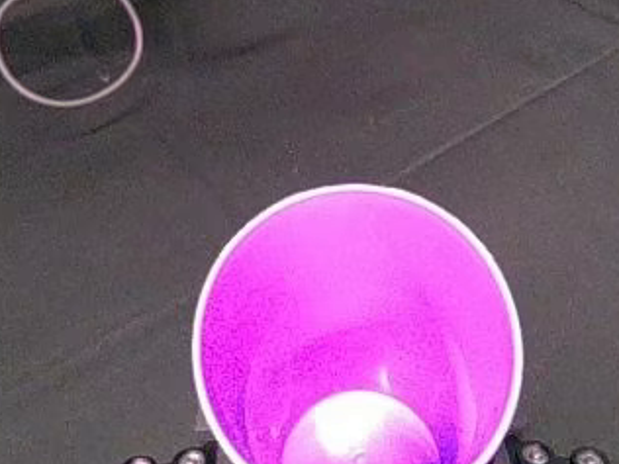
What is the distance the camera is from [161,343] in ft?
1.213

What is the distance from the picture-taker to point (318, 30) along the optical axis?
1.734ft

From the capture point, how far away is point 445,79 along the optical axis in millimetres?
493

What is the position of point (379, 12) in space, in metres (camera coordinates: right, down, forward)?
(0.050, -0.158, 0.542)

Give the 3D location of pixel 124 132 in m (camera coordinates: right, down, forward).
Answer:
(-0.112, -0.061, 0.464)

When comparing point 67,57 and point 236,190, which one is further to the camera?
point 67,57

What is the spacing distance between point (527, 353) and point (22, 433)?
0.749 ft

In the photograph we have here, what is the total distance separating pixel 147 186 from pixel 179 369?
0.390 ft

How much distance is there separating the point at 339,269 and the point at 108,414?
0.679ft

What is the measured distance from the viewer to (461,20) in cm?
53.5

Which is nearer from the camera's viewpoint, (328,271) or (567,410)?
(328,271)

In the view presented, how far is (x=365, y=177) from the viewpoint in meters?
0.437

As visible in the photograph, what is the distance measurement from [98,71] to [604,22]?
1.149 feet

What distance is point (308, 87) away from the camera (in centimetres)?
48.9

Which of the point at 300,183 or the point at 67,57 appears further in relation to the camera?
the point at 67,57

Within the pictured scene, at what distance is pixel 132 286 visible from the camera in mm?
391

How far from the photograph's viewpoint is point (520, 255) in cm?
40.1
